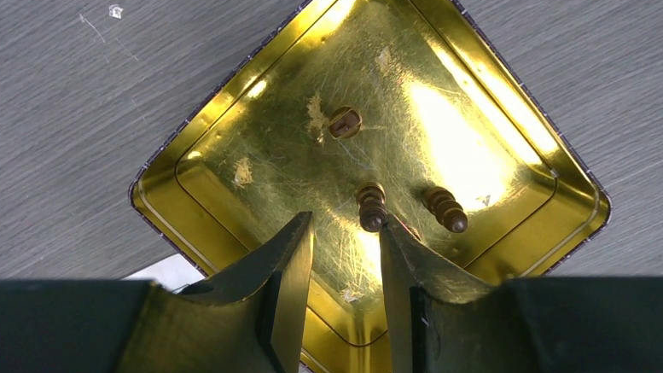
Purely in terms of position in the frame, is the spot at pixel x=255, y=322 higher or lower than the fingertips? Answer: Lower.
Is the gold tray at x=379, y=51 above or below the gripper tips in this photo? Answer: Above.
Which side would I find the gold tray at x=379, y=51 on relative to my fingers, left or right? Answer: Right.
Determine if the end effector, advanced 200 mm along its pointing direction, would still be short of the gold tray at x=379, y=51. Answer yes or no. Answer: No.
